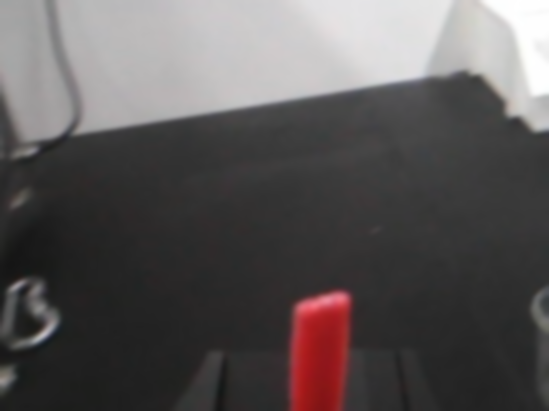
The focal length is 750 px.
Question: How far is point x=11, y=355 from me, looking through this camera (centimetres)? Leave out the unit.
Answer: 60.0

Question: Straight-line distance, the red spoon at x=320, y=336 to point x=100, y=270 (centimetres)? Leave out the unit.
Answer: 62.9

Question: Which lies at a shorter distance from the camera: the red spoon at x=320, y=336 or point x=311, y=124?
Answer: red spoon at x=320, y=336

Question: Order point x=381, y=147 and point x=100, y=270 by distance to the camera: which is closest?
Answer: point x=100, y=270

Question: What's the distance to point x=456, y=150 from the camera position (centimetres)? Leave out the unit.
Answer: 77.9

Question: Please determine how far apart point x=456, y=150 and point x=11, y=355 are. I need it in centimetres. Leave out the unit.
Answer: 46.6

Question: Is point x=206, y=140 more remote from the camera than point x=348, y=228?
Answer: yes

